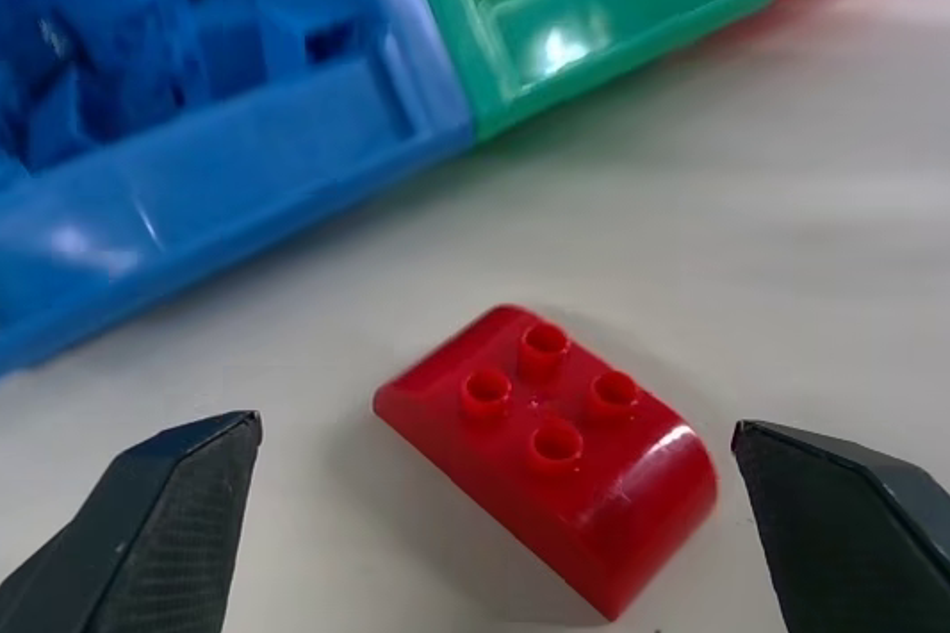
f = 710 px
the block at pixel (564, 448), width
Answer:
approx. 0.035 metres
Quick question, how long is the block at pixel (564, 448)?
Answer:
approx. 0.058 metres
